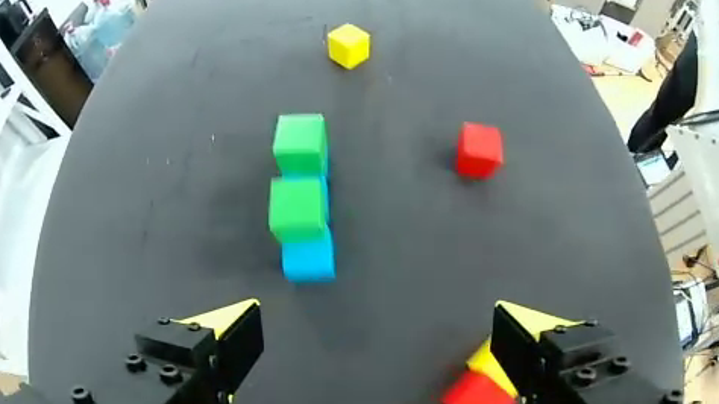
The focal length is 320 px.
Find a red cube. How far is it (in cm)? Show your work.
Pixel: (480, 143)
Edge pixels: (480, 125), (480, 178)
Apparent size = 178 - 125 = 53 px
Real size ≈ 4.3 cm
Depth = focal length · real size / apparent size = 320 · 4.3 / 53 = 26.0 cm
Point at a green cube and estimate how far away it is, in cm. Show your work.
Pixel: (298, 137)
Edge pixels: (273, 144), (326, 144)
Apparent size = 326 - 273 = 53 px
Real size ≈ 3.4 cm
Depth = focal length · real size / apparent size = 320 · 3.4 / 53 = 20.5 cm
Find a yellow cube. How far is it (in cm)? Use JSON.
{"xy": [349, 44], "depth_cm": 28.8}
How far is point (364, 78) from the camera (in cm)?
30.8
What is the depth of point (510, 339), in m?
0.087
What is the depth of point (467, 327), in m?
0.203
